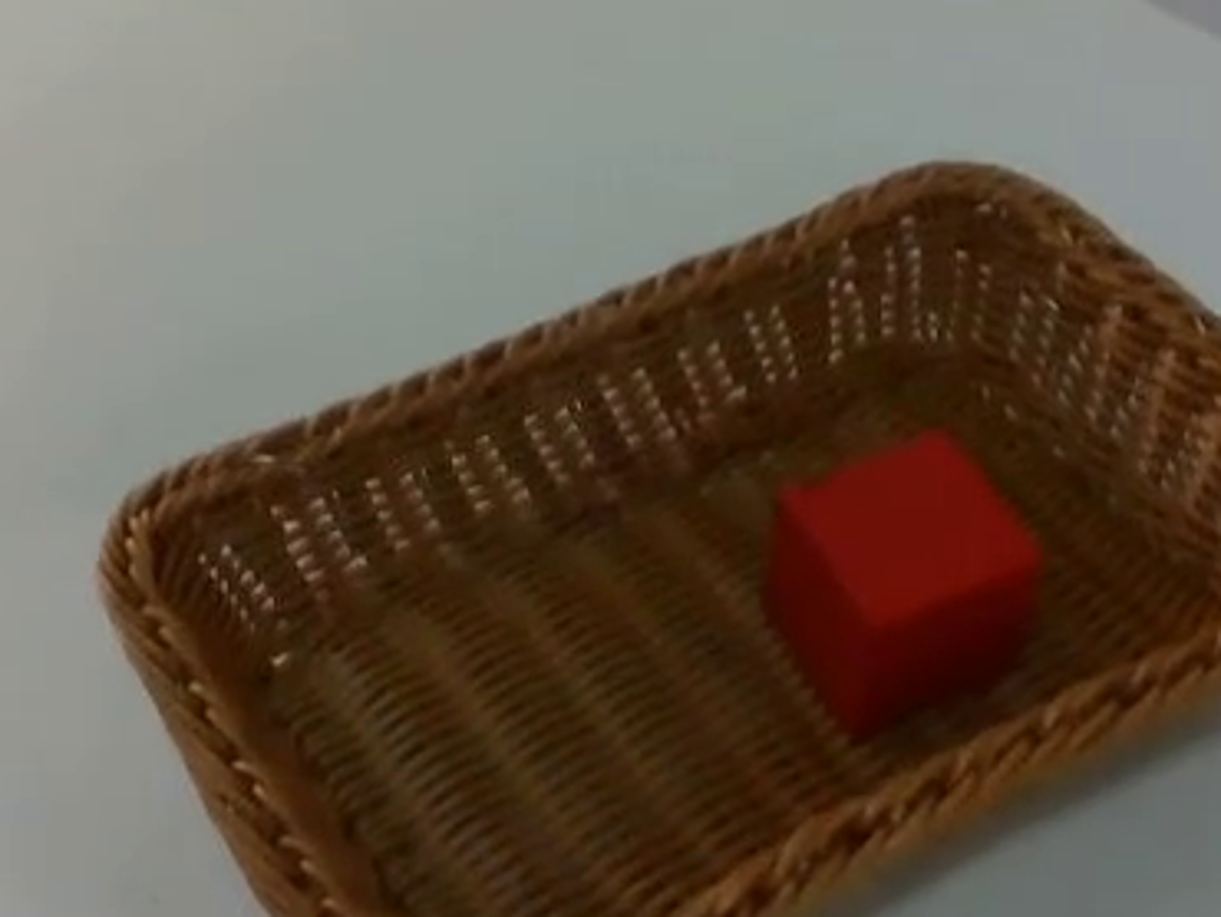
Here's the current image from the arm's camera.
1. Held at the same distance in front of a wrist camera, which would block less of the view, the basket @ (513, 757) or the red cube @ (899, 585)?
the red cube
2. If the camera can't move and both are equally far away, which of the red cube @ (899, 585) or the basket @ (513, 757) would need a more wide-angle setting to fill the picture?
the basket
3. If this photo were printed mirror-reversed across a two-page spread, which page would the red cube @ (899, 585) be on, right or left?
left
